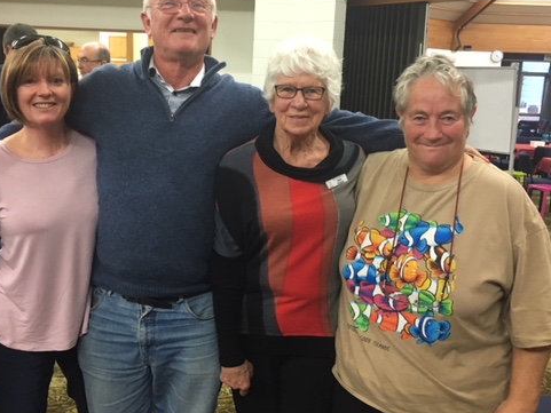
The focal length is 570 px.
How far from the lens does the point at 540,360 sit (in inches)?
57.9

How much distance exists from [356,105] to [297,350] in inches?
217

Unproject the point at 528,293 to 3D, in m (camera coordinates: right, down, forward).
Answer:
(0.61, 0.21, 1.43)

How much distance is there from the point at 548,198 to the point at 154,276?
8.87 metres

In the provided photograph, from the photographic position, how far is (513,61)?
13187 mm

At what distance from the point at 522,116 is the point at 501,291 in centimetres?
1682

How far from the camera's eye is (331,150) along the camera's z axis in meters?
1.66

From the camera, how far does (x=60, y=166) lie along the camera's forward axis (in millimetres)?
1633

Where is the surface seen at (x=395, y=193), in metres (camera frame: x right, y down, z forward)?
(0.32, -0.03, 1.57)

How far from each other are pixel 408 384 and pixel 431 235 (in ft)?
1.26

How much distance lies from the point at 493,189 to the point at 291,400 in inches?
32.8

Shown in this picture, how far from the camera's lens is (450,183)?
4.92 ft

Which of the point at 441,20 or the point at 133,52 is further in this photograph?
the point at 441,20

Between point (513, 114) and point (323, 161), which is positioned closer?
point (323, 161)

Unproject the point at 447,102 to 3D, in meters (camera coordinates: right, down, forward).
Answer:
(0.43, -0.27, 1.48)

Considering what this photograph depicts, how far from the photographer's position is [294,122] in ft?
5.21

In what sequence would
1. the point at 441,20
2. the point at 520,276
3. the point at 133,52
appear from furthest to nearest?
the point at 441,20 > the point at 133,52 > the point at 520,276

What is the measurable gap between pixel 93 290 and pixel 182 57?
0.76 meters

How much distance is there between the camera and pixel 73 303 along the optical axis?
1.68 metres

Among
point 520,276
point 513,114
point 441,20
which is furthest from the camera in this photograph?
point 441,20

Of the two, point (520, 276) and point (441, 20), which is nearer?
point (520, 276)

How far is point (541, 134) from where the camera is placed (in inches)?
511

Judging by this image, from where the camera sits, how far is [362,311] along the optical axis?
1.57 metres
